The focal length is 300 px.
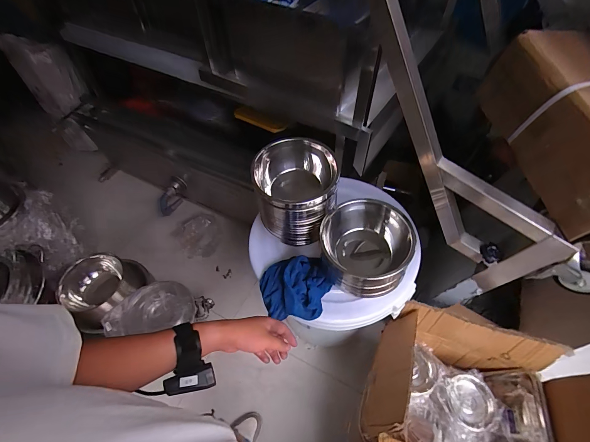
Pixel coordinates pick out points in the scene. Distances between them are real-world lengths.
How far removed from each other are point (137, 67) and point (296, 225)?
1162 mm

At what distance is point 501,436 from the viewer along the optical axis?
98.4 centimetres

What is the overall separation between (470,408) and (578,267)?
21.65 inches

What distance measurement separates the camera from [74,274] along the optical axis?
116.1 centimetres

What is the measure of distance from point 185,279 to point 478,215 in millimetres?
1436

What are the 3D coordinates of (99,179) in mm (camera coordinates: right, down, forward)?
(-1240, -263, 1914)

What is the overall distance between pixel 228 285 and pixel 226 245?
0.743ft

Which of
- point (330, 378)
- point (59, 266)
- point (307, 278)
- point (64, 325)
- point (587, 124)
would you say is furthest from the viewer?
point (59, 266)

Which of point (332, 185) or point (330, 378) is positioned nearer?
point (332, 185)

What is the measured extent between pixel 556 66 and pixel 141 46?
148.0cm

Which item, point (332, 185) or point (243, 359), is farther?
point (243, 359)

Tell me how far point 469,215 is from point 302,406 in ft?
3.550

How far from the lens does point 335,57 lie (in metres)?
1.292

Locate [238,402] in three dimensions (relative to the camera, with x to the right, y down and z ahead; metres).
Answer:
(-0.237, 0.757, 1.257)

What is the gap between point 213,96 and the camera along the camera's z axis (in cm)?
139.7

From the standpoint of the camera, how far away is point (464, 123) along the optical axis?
1629 mm

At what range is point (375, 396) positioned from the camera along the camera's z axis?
886 millimetres

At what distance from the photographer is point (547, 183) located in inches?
25.80

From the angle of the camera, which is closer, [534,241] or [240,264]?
[534,241]

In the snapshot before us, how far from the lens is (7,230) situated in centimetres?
115.3

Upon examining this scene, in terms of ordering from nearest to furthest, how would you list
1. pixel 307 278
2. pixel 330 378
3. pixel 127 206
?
pixel 307 278 → pixel 330 378 → pixel 127 206

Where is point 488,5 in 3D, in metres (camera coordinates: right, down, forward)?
(0.617, -0.689, 0.963)

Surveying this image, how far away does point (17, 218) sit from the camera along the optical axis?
117.6 cm
